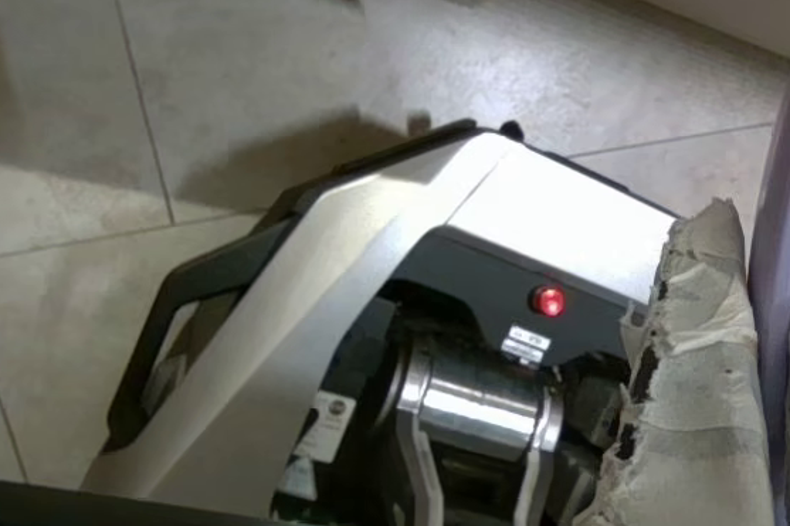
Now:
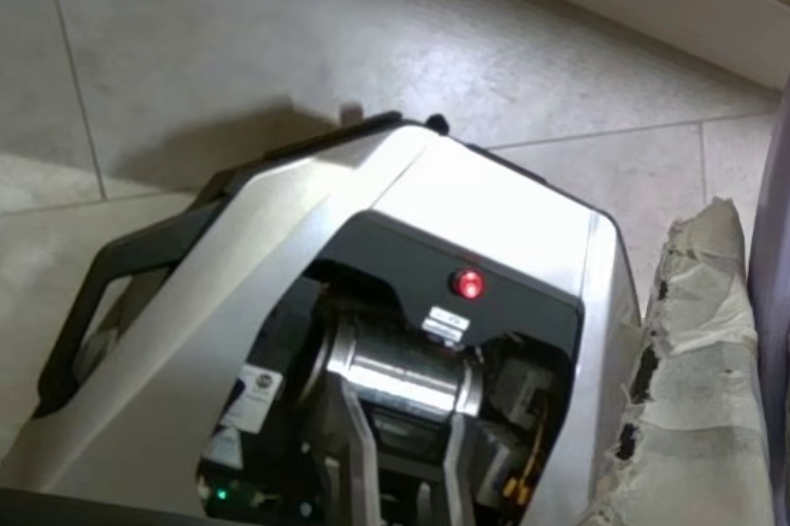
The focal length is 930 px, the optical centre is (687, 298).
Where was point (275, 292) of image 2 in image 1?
[350, 313]
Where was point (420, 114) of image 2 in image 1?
[493, 122]
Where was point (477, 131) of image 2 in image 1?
[550, 139]
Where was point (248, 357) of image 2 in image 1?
[322, 383]
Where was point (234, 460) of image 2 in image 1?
[308, 491]
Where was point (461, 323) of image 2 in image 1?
[542, 343]
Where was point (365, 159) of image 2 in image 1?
[438, 171]
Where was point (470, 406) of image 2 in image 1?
[551, 428]
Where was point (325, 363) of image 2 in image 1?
[400, 388]
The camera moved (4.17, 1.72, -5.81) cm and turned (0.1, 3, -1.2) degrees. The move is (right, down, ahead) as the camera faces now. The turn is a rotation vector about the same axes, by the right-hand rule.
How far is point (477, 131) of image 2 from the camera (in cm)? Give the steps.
In image 1: (550, 139)
Lens distortion: small
With the camera's turn undone = (550, 139) rotated by (-0.1, -3, 1.2) degrees = (503, 136)
Disparity in x = 503 - 477 = 26 px
Pixels from centre = 503 - 687 = -184 px
Depth = (focal length × move right - pixels from centre × move ahead) / disparity = (930 × 4.17 - (-184) × (-5.81)) / 26 = (3878.1 - 1069.04) / 26 = 2809.06 / 26 = 108.0 cm
